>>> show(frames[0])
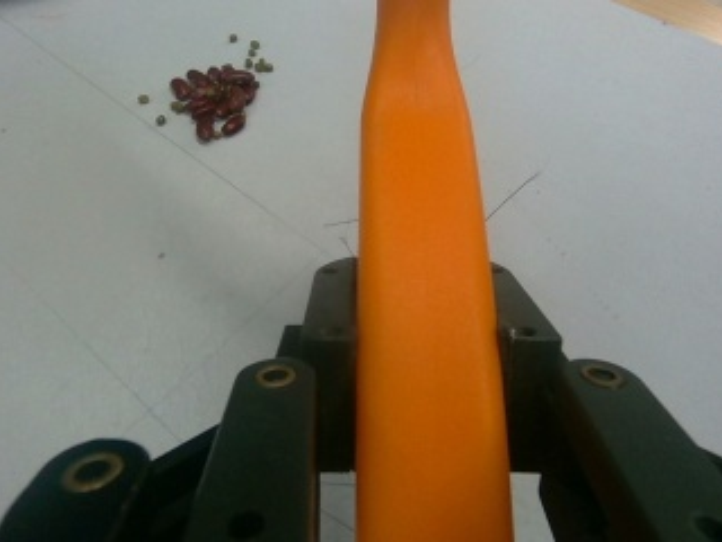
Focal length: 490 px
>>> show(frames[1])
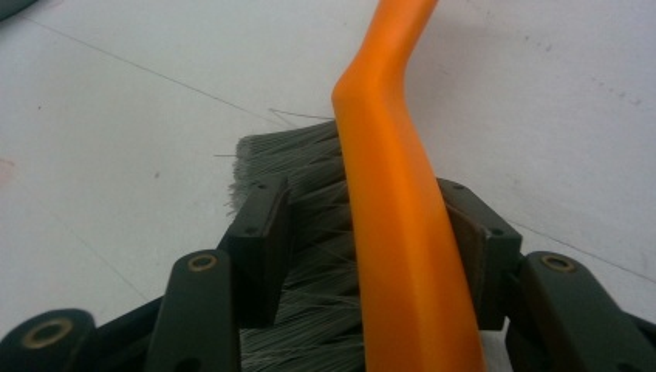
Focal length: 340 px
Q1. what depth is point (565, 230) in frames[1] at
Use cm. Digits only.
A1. 10.6

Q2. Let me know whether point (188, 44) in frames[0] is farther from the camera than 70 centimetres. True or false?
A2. False

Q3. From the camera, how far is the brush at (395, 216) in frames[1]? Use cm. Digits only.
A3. 7.8

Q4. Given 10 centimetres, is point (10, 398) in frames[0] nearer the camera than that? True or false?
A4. False

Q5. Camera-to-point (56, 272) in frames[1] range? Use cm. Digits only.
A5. 15.9

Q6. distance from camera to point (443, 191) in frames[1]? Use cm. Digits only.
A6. 9.0

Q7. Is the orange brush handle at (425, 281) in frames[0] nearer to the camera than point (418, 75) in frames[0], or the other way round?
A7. orange brush handle at (425, 281) in frames[0]

